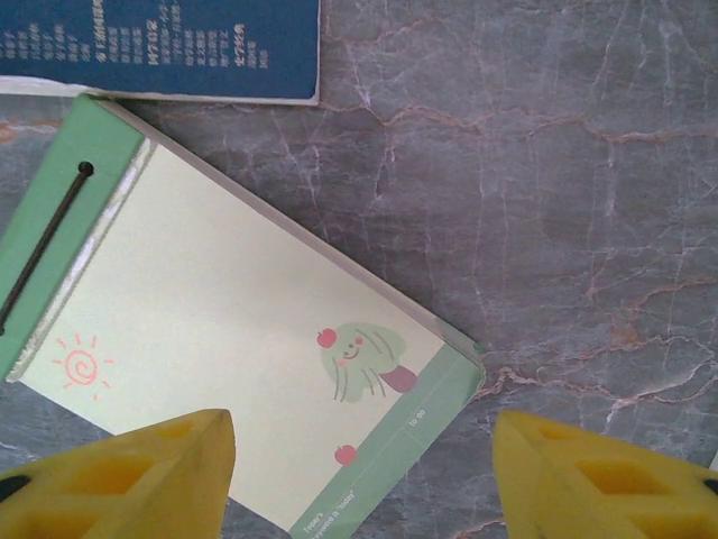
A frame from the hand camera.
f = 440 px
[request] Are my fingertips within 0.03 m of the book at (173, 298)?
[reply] Nope.
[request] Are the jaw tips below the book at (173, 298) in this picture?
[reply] Yep.
